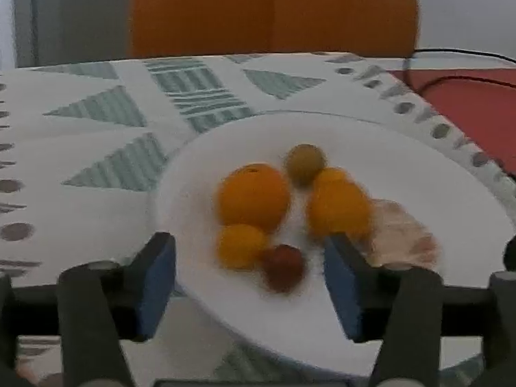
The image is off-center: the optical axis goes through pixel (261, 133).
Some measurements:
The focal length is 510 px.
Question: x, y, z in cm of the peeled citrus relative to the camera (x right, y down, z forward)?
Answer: (8.3, 6.6, 27.1)

